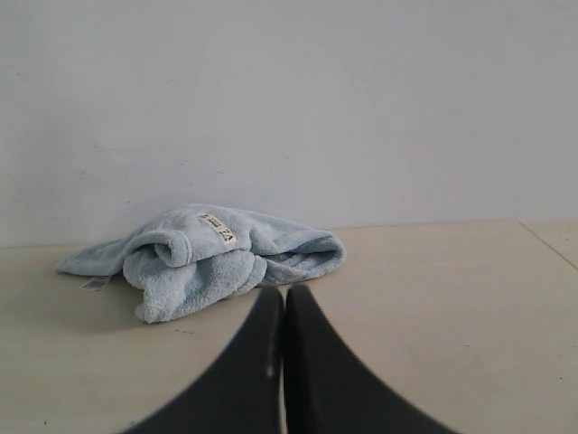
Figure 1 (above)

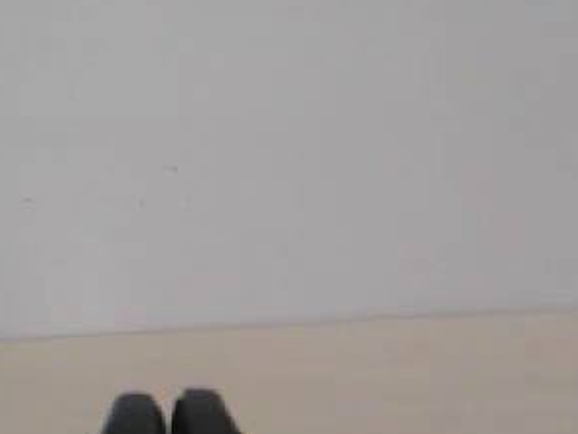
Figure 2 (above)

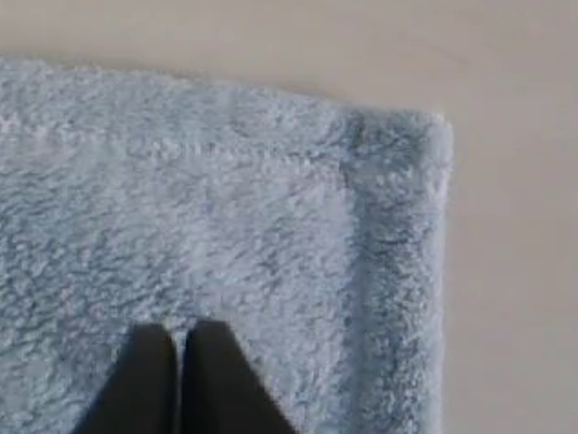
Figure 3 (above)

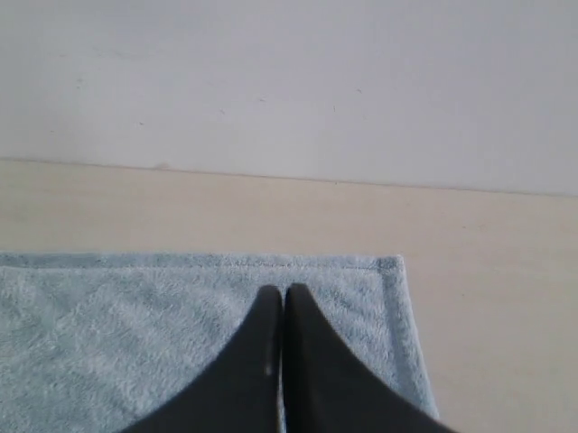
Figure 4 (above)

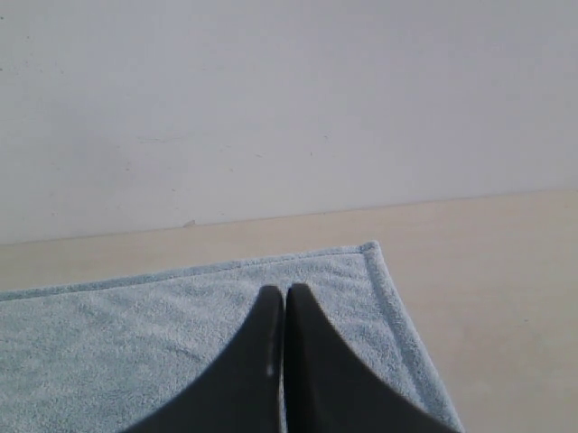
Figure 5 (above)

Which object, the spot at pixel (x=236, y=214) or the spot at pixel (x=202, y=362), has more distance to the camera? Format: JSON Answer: {"estimate": "spot at pixel (x=236, y=214)"}
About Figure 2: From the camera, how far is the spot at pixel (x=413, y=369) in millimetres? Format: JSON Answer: {"estimate_mm": 646}
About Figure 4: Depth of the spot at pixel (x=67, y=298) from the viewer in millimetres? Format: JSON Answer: {"estimate_mm": 412}
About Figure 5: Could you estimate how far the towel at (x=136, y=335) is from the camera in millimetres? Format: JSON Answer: {"estimate_mm": 477}
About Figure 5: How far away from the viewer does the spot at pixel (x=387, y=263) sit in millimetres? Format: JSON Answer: {"estimate_mm": 546}
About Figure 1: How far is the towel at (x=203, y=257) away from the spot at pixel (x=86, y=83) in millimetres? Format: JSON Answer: {"estimate_mm": 312}
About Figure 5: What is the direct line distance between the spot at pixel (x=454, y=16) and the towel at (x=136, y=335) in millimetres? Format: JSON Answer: {"estimate_mm": 541}
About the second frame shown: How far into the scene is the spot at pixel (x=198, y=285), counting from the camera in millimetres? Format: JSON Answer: {"estimate_mm": 690}
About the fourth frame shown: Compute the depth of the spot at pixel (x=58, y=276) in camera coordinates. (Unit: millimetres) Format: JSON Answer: {"estimate_mm": 432}
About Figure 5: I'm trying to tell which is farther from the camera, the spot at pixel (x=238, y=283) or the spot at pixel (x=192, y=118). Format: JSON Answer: {"estimate": "spot at pixel (x=192, y=118)"}
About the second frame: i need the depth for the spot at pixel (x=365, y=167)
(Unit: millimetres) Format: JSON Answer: {"estimate_mm": 674}
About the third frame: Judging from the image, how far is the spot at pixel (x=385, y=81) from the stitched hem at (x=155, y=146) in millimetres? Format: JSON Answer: {"estimate_mm": 62}
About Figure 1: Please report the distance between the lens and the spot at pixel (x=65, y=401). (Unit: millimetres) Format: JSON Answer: {"estimate_mm": 400}
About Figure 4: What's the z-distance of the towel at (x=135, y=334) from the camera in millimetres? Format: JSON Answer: {"estimate_mm": 383}
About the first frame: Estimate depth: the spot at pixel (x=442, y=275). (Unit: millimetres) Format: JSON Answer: {"estimate_mm": 560}
